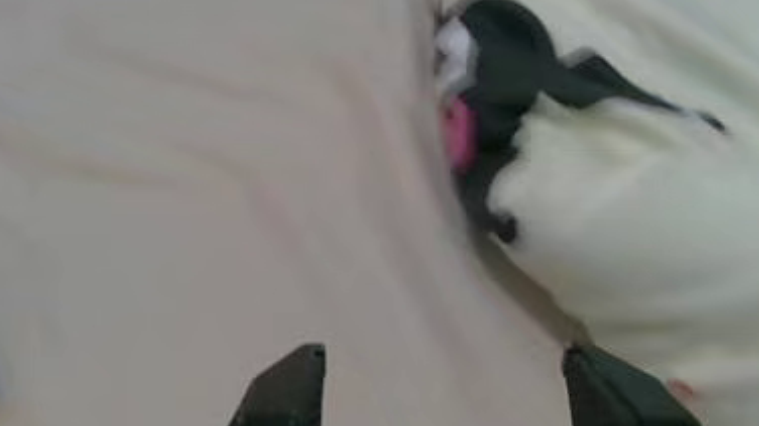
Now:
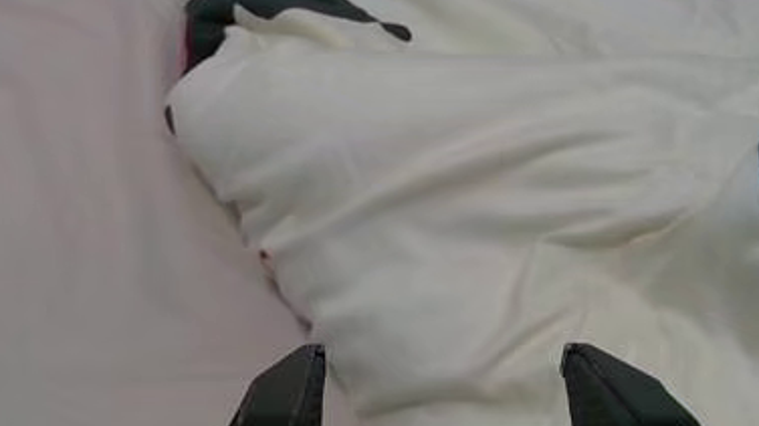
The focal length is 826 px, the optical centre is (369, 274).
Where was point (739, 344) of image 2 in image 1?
out of view
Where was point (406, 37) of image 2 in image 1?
[721, 129]
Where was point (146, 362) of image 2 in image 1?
out of view
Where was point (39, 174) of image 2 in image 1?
[303, 279]
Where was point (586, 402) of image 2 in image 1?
on the gripper
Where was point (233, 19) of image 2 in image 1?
[528, 108]
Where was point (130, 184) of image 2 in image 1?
[416, 290]
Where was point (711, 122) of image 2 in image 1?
out of view
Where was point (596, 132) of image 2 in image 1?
out of view
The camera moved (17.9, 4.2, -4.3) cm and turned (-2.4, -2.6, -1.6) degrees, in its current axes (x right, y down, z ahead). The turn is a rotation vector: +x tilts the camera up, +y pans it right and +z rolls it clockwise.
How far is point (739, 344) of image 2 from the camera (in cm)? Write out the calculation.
Match in image 1: out of view, so can't triangulate
Estimated depth: about 26.8 cm
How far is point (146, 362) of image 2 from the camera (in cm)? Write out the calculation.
Match in image 1: out of view, so can't triangulate
Estimated depth: about 40.4 cm
